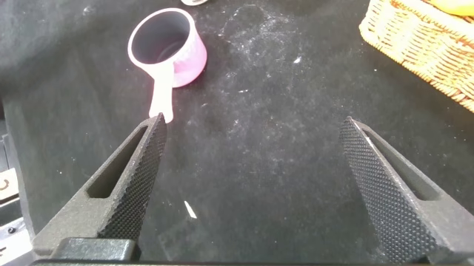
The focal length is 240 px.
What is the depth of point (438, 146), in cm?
21.4
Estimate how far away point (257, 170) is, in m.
0.252
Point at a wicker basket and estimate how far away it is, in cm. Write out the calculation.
Pixel: (424, 36)
Opposite edges: (412, 71), (449, 14)
Size in pixels = √((449 − 412)² + (71 − 14)²) = 68 px
Real size ≈ 6.3 cm
Depth = focal length × real size / size in pixels = 240 × 6.3 / 68 = 22.2 cm
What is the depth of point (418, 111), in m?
0.229
